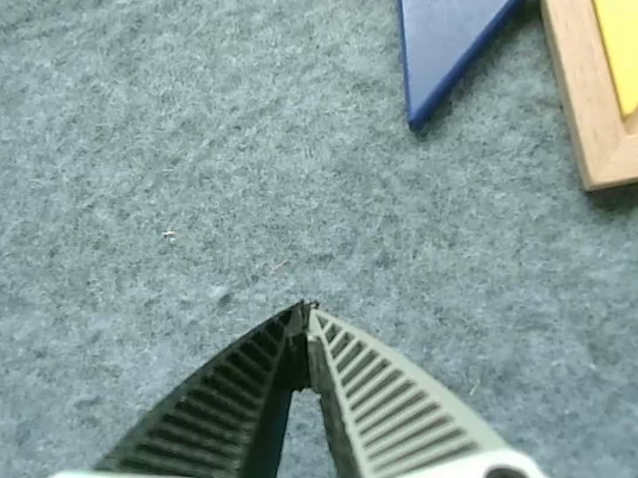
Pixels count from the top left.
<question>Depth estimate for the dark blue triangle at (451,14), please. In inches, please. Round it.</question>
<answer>6 inches</answer>
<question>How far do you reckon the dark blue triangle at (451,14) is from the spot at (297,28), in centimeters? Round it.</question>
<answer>4 centimeters</answer>
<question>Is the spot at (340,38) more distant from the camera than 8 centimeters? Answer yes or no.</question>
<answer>Yes</answer>
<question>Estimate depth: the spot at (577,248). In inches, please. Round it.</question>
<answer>5 inches</answer>
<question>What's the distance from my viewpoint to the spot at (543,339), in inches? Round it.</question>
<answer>5 inches</answer>
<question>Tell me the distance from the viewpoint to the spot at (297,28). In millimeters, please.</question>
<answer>154 millimeters</answer>
